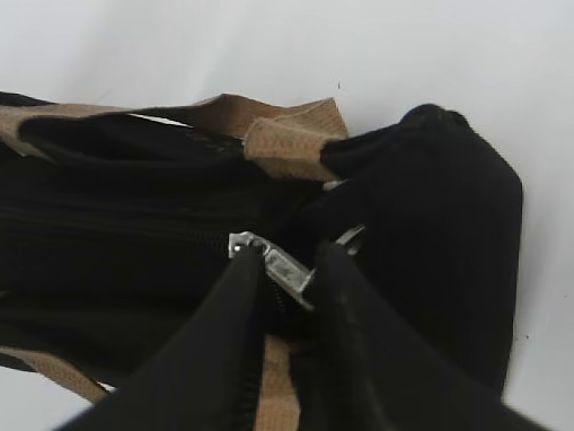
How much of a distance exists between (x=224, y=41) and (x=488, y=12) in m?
0.183

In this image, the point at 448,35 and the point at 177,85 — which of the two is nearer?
the point at 448,35

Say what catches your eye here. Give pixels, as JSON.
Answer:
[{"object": "zipper", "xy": [99, 221]}]

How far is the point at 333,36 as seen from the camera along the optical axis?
1.193 feet

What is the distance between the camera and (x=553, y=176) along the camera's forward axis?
292 mm

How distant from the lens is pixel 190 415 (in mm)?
65

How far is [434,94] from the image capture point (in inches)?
12.83

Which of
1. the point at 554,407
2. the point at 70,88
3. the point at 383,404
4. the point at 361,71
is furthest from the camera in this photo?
the point at 70,88

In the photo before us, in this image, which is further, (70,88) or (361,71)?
(70,88)

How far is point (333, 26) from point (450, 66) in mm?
87

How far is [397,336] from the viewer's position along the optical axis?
0.084m

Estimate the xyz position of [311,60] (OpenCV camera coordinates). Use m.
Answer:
(0.017, -0.105, 0.367)

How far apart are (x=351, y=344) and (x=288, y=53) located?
0.321 metres

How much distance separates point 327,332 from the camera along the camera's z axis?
0.331ft

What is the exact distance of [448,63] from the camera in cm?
32.6

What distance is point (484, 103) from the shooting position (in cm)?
31.2

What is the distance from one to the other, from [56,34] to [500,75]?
367 mm

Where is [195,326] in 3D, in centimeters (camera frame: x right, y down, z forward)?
(-1.4, 1.7, 8.7)
